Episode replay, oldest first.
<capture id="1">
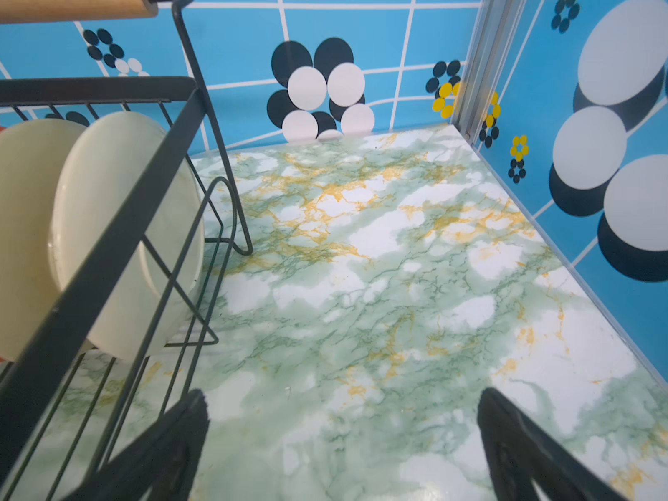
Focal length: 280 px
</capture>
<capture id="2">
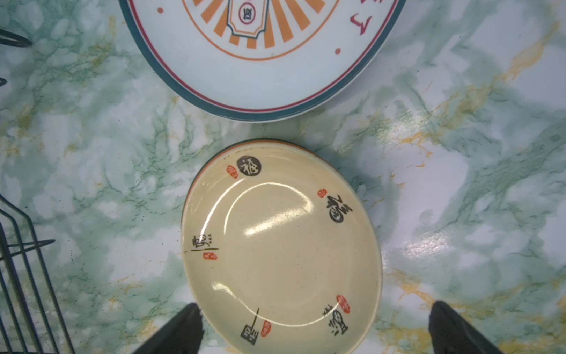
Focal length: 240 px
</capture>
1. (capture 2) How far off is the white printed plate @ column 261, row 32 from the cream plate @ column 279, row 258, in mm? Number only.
146
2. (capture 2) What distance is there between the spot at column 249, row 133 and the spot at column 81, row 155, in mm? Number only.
177
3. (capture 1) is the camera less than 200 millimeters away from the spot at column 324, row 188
No.
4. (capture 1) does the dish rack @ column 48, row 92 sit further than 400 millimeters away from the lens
No.
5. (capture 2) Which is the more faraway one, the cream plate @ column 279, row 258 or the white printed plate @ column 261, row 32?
cream plate
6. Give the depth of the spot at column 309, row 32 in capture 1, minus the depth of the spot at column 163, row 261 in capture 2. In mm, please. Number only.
108
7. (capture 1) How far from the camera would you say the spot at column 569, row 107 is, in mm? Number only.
296
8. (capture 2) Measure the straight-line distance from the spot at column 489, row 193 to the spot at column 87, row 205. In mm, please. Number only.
355
